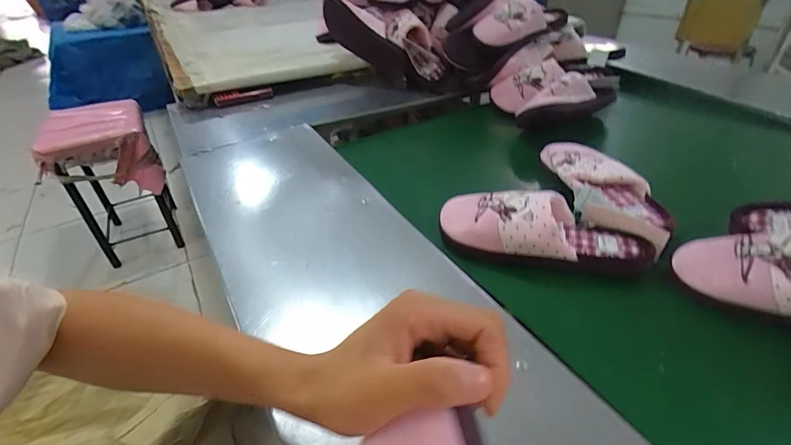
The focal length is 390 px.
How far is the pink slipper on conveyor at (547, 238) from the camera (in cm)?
48.9
